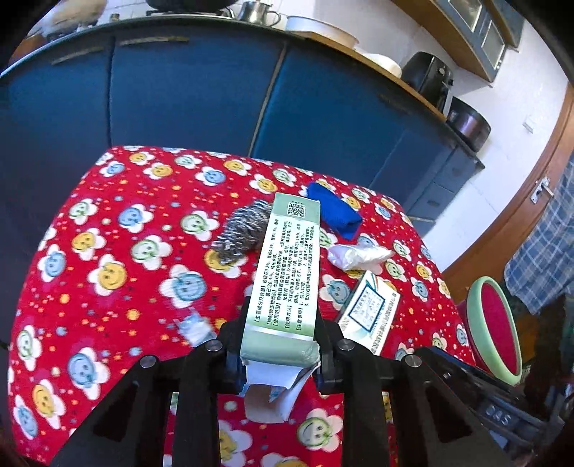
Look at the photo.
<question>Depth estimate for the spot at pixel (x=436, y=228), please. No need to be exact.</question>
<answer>It's 119cm away.</answer>
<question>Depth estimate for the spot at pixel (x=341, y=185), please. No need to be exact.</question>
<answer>It's 37cm away.</answer>
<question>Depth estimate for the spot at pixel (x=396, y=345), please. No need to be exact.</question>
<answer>It's 20cm away.</answer>
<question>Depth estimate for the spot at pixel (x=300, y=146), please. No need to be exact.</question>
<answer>It's 57cm away.</answer>
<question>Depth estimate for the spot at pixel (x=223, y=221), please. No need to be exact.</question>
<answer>It's 23cm away.</answer>
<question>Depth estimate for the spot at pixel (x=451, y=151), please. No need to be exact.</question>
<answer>It's 71cm away.</answer>
